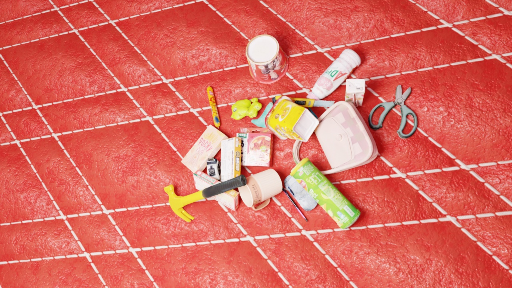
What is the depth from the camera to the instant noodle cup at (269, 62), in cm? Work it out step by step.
Edge pixels: (266, 34), (266, 83)
Physical span across the view ≈ 16.1 cm
Span in the image = 83 − 34 = 49 px
Focal length ≈ 370 px
Distance = focal length × physical span / span in the image = 370 × 16.1 / 49 = 121.6 cm
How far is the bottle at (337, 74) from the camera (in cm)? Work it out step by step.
Edge pixels: (354, 51), (310, 98)
Physical span across the view ≈ 20.2 cm
Span in the image = √((354 − 310)² + (98 − 51)²) = 64 px
Distance = focal length × physical span / span in the image = 370 × 20.2 / 64 = 116.8 cm
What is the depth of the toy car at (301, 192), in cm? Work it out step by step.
Edge pixels: (285, 178), (313, 208)
Physical span across the view ≈ 12.2 cm
Span in the image = √((313 − 285)² + (208 − 178)²) = 41 px
Distance = focal length × physical span / span in the image = 370 × 12.2 / 41 = 110.1 cm
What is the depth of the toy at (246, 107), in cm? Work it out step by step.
Edge pixels: (231, 110), (262, 106)
Physical span across the view ≈ 10.0 cm
Span in the image = √((262 − 231)² + (110 − 106)²) = 31 px
Distance = focal length × physical span / span in the image = 370 × 10.0 / 31 = 119.4 cm
